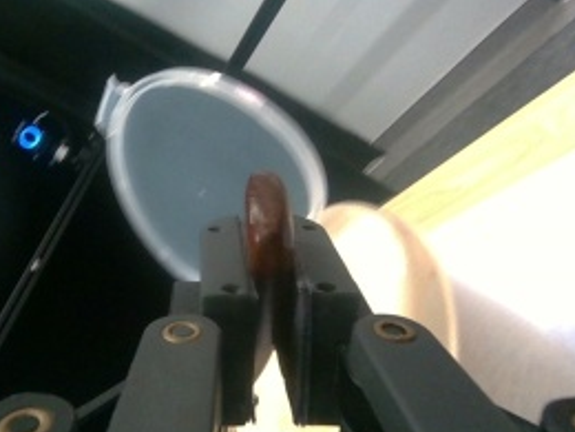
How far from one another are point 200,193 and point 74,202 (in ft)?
3.815

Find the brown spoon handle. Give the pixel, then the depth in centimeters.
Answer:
[264, 229], 9.1 centimeters

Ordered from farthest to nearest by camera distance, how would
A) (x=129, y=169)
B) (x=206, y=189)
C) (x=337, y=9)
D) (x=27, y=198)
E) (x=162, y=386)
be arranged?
(x=337, y=9)
(x=27, y=198)
(x=129, y=169)
(x=206, y=189)
(x=162, y=386)

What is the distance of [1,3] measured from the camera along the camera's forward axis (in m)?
1.294

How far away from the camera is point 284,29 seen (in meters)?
1.751

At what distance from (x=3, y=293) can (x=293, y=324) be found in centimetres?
124.8

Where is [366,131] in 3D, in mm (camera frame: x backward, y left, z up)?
(-2088, -317, 350)

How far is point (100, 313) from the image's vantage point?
47.65 inches

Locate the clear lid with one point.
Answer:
(191, 167)

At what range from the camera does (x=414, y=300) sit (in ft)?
0.597

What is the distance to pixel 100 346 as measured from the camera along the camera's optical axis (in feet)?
3.850

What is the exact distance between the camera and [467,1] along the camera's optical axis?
165.3cm

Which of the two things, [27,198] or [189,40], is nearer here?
[27,198]

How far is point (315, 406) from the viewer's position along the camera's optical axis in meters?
0.083

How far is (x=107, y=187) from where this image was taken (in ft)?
4.563

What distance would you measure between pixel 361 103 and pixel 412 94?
0.188m

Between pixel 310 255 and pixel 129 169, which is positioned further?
pixel 129 169

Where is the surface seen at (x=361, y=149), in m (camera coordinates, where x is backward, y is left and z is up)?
(-2.105, -0.302, 0.279)

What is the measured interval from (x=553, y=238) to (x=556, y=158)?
0.092 metres
